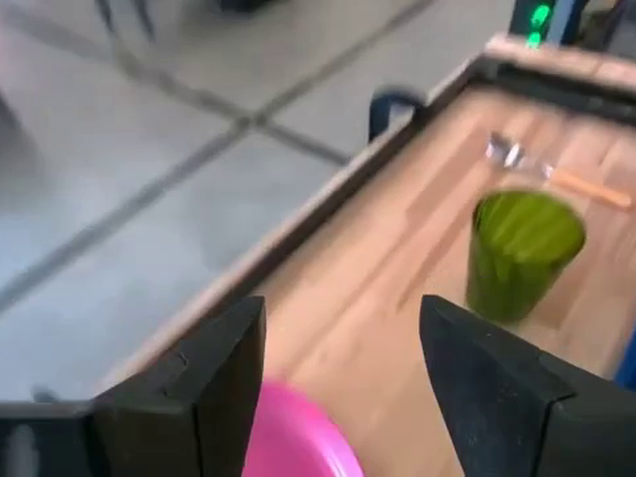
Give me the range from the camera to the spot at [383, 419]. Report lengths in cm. 38cm
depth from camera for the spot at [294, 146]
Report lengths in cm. 207cm
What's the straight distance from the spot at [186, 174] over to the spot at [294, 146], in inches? 21in
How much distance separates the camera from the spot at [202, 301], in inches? 18in
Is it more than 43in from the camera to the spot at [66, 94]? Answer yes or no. yes
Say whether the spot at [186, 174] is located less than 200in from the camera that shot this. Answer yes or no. yes
